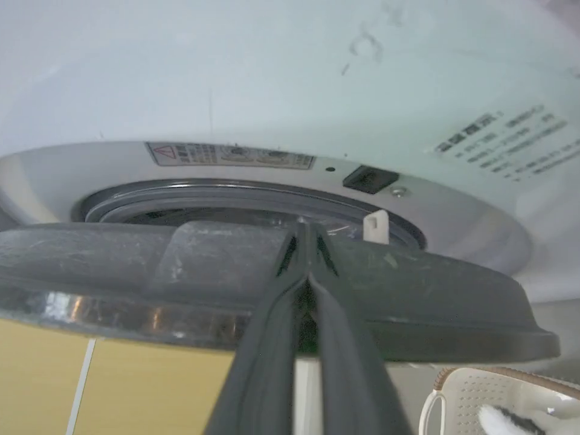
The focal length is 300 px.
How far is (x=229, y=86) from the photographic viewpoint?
0.080 metres

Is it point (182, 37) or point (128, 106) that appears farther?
point (128, 106)

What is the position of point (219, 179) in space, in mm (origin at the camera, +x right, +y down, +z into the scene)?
(-41, -22, 174)

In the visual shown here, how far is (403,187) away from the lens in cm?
16.3

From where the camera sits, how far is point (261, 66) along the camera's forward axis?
0.240ft

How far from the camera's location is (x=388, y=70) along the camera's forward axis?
0.071 meters

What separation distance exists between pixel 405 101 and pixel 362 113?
0.040ft

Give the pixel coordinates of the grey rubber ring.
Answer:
[218,193]

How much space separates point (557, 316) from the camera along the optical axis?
420mm

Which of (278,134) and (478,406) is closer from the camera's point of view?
(278,134)

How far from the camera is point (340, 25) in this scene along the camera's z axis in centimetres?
6.1

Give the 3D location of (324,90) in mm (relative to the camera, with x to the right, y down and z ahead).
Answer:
(9, -34, 78)

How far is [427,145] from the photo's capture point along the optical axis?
0.315 feet

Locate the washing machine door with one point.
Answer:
(67,265)

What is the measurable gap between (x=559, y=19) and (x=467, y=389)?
554mm

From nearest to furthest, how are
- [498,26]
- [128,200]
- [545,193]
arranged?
1. [498,26]
2. [545,193]
3. [128,200]

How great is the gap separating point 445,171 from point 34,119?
0.146m

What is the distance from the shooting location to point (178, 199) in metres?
0.188

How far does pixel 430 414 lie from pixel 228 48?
563 mm
